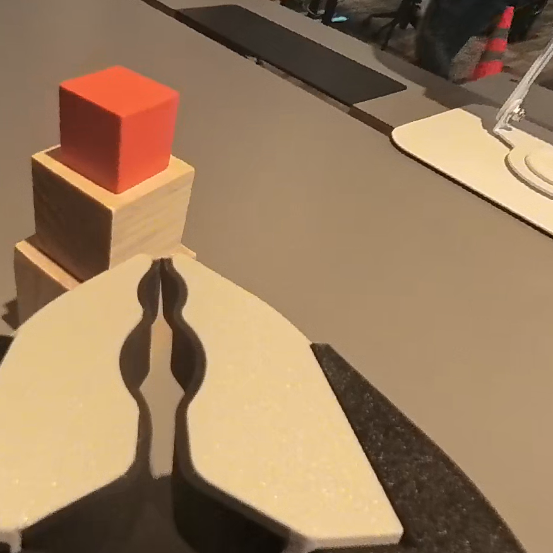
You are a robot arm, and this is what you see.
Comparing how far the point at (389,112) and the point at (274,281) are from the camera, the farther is the point at (389,112).
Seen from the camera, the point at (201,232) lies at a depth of 29.1cm.
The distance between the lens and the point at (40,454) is 6.5cm.
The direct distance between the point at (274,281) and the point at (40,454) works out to 21.4cm.
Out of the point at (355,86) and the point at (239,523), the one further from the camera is the point at (355,86).
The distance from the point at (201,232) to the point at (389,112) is 26.8cm.
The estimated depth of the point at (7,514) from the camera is 5.7cm.
